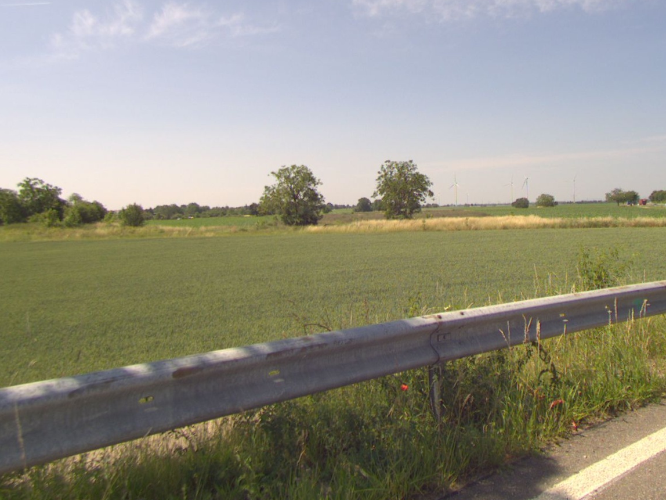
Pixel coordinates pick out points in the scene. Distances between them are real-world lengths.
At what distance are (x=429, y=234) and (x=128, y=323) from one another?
4330cm

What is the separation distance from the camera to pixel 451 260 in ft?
123

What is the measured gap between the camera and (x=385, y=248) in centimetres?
4613

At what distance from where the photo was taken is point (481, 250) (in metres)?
42.7

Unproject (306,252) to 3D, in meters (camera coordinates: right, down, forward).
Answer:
(-2.10, 0.20, 45.44)

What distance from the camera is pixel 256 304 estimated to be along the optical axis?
24.0 metres

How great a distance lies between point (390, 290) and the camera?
84.9 ft

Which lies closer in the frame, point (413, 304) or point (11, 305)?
point (413, 304)

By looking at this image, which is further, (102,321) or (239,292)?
(239,292)

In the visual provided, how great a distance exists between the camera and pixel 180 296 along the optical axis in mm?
26689

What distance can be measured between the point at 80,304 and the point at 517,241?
36104mm

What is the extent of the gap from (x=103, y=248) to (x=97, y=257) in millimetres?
10505

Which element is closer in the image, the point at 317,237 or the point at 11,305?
the point at 11,305

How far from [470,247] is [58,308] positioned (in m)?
30.8

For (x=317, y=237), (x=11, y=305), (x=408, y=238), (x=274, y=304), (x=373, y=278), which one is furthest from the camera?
(x=317, y=237)

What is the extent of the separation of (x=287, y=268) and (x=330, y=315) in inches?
645

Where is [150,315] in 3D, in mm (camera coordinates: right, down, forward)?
(-6879, 2343, 22245)

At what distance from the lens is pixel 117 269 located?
38.8 m

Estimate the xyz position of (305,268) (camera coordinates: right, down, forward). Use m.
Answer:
(-1.64, 1.06, 35.39)

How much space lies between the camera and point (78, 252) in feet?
182

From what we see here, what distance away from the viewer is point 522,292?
23612 millimetres

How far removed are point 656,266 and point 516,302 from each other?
15.0 m

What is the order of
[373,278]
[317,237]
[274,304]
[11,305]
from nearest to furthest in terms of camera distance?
1. [274,304]
2. [11,305]
3. [373,278]
4. [317,237]
